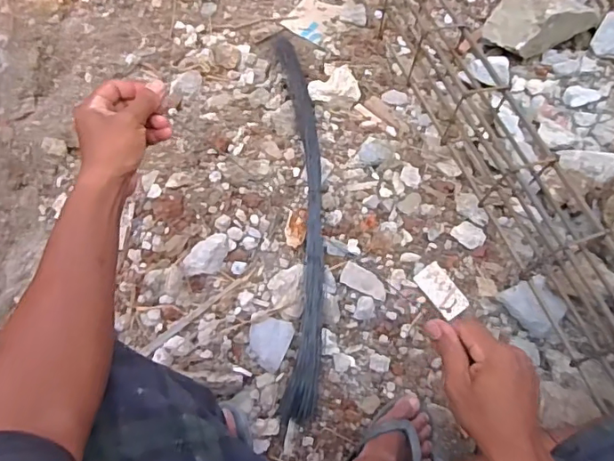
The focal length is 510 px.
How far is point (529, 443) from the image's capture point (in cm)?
42.5

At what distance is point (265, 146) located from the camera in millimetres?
1005

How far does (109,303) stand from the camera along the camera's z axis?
0.47 m

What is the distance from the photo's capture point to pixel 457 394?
45.8cm

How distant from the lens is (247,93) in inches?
42.90

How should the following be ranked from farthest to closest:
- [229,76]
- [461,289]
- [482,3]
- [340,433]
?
[482,3]
[229,76]
[461,289]
[340,433]

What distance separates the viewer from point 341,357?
0.86 metres

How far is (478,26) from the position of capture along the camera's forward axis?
4.088 feet

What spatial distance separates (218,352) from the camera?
0.89 meters

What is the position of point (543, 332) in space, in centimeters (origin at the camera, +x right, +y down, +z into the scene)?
(41.7, 18.0, 90.7)

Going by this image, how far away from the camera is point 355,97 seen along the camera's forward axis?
108.8cm

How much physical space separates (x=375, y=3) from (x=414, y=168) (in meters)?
0.44

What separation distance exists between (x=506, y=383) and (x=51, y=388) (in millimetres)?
373

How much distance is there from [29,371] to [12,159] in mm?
937

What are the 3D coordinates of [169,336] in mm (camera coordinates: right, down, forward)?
(-241, 186, 899)

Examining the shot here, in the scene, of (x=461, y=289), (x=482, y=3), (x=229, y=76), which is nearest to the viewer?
(x=461, y=289)

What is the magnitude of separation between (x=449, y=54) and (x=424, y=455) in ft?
2.39

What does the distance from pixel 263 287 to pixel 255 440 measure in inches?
10.03

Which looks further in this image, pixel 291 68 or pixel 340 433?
pixel 291 68

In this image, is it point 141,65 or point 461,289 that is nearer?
point 461,289

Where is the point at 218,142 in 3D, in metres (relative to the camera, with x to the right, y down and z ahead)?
(-0.172, -0.171, 1.001)

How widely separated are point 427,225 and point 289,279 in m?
0.28
